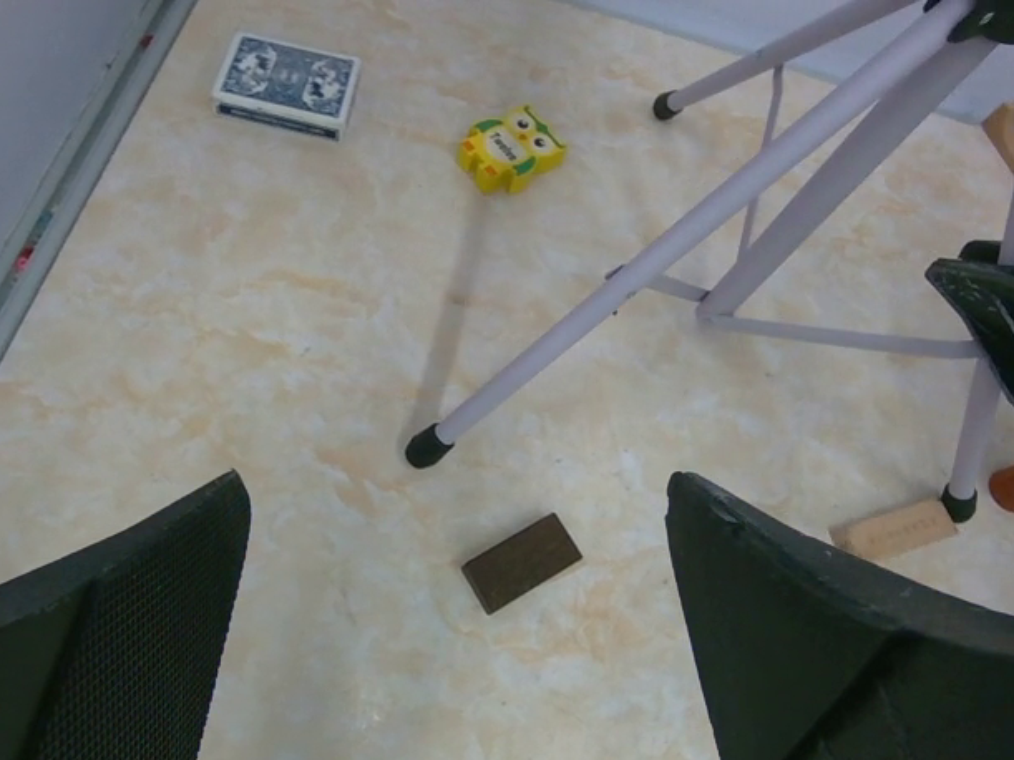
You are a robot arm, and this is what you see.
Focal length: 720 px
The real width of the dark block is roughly 30 millimeters.
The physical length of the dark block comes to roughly 61 millimeters.
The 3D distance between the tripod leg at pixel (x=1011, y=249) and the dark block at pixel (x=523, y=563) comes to 272 millimeters.
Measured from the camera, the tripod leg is 315 millimeters away.
